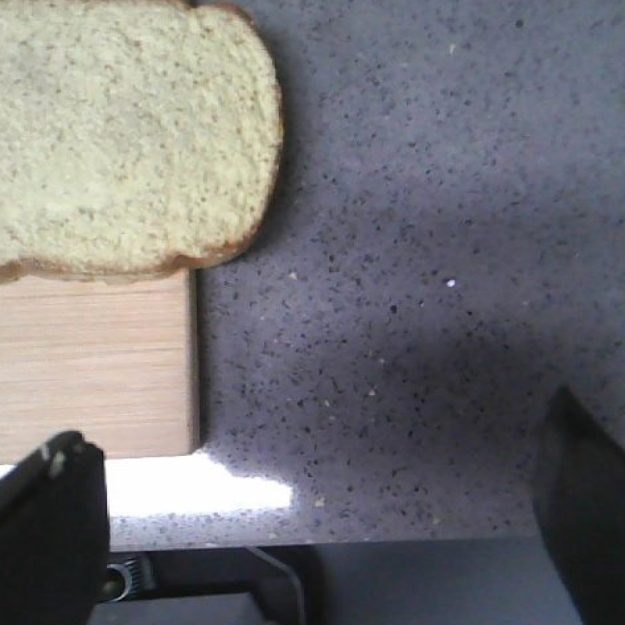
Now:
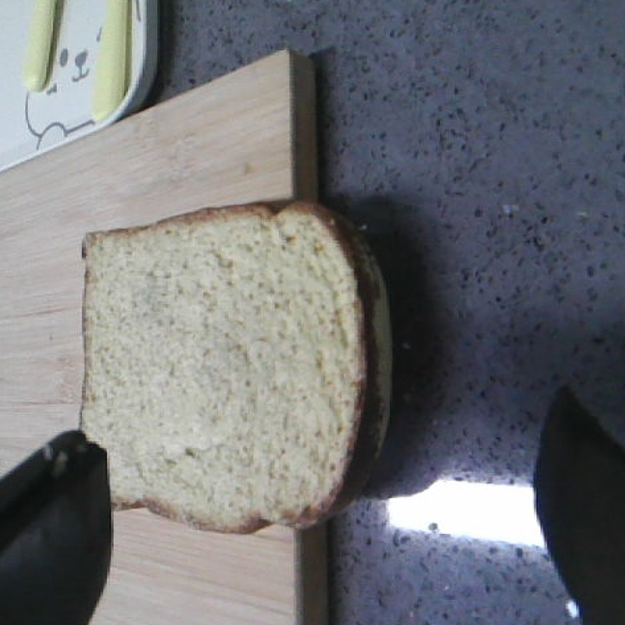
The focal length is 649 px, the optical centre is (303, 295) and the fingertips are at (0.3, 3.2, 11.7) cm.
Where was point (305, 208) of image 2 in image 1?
[227, 7]
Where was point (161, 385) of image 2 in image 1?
[44, 149]
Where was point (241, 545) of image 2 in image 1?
[122, 302]
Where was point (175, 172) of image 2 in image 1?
out of view
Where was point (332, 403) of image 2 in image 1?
[252, 161]
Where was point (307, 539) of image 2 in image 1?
[192, 290]
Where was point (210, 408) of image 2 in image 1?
[116, 168]
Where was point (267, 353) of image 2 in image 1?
[185, 121]
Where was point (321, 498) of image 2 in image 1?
[242, 232]
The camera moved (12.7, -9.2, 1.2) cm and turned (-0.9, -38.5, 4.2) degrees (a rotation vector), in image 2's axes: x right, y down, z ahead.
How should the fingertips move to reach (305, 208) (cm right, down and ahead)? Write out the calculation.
In image 1: (227, 7)
Lens distortion: small
Without the rotation = (227, 7) rotated by (0.9, 38.5, -4.2) degrees = (679, -62)
Parallax in x = 679 − 305 = 374 px
Pixels from centre = 679 − 303 = 376 px
Depth = (focal length × move right − pixels from centre × move ahead) / parallax = (649 × 12.7 − 376 × 1.2) / 374 = (8242.3 − 451.2) / 374 = 7791.1 / 374 = 20.8 cm
Right of the camera = (x − centre x) × depth / focal length = (305 − 303) × 20.8 / 649 = 0.1 cm
Down from the camera = (y − centre y) × depth / focal length = (208 − 295) × 20.8 / 649 = -2.8 cm
From the fingertips = (right, down, depth) − fingertips = (0.1, -2.8, 20.8) − (0.3, 3.2, 11.7) = (-0.2, -6.0, 9.1) cm
Between the fingers? no
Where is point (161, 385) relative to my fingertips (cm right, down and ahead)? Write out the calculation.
In image 1: (44, 149)
Lens distortion: small
Without the rotation = (44, 149) rotated by (0.9, 38.5, -4.2) degrees = (487, 146)
Parallax in x = 487 − 161 = 326 px
Pixels from centre = 487 − 303 = 184 px
Depth = (focal length × move right − pixels from centre × move ahead) / parallax = (649 × 12.7 − 184 × 1.2) / 326 = (8242.3 − 220.8) / 326 = 8021.5 / 326 = 24.6 cm
Right of the camera = (x − centre x) × depth / focal length = (161 − 303) × 24.6 / 649 = -5.4 cm
Down from the camera = (y − centre y) × depth / focal length = (385 − 295) × 24.6 / 649 = 3.4 cm
From the fingertips = (right, down, depth) − fingertips = (-5.4, 3.4, 24.6) − (0.3, 3.2, 11.7) = (-5.7, 0.2, 12.9) cm
Between the fingers? no
